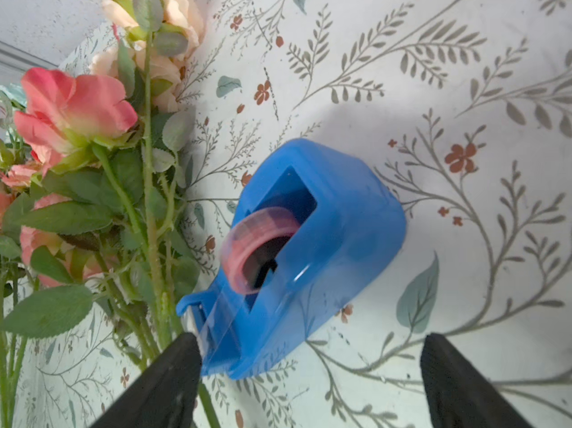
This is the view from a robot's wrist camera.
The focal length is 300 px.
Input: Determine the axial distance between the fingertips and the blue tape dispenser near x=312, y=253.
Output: about 1.0in
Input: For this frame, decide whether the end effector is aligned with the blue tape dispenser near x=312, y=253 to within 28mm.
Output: yes
